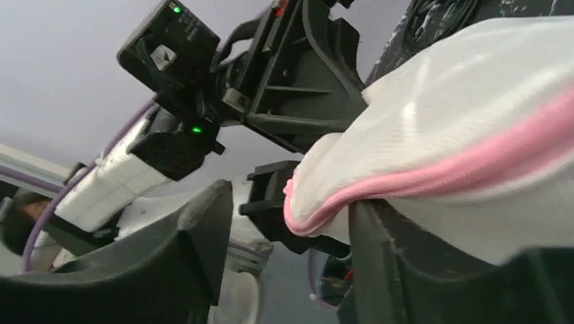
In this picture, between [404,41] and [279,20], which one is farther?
[404,41]

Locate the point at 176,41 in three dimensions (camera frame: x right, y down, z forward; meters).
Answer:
(-0.083, -0.091, 0.321)

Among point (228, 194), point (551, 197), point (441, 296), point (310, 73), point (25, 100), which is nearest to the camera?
point (441, 296)

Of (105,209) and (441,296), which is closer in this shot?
(441,296)

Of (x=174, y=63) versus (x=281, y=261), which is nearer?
(x=174, y=63)

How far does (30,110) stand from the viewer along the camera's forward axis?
2.412 ft

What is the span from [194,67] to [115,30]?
0.44 m

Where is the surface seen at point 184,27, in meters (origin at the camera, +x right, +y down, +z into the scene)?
(-0.077, -0.103, 0.323)

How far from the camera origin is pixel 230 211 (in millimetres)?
157

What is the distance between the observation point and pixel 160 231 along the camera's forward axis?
3.79 inches

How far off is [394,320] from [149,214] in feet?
1.67

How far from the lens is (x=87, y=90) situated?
0.73 meters

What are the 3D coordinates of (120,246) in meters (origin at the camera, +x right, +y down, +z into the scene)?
(-0.033, 0.017, 0.089)

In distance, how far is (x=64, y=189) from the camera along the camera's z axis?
0.52 metres

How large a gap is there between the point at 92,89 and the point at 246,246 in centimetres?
40.1

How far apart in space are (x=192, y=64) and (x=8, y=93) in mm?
551

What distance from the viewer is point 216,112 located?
365 millimetres

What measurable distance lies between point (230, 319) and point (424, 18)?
0.58 meters

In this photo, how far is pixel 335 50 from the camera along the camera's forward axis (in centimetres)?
28.3

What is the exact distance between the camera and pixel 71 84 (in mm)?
722

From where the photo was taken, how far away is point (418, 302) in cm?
6.7

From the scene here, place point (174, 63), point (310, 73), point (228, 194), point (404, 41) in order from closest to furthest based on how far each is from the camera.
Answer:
1. point (228, 194)
2. point (310, 73)
3. point (174, 63)
4. point (404, 41)

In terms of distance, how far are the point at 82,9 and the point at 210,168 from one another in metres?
0.34
